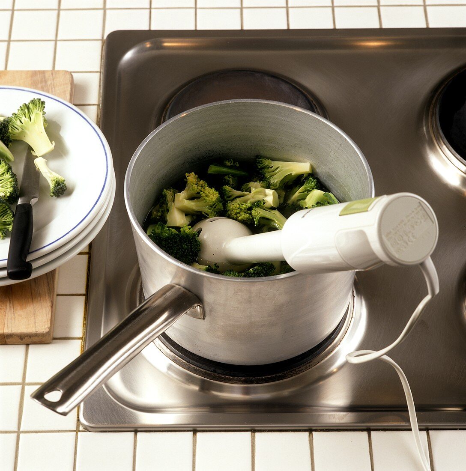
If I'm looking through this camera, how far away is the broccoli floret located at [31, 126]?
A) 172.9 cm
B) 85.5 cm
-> B
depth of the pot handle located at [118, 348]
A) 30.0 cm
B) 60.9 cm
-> B
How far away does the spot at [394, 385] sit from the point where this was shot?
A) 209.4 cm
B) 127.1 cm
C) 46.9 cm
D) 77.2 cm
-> D
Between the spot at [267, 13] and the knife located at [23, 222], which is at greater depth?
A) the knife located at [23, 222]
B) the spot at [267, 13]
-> B
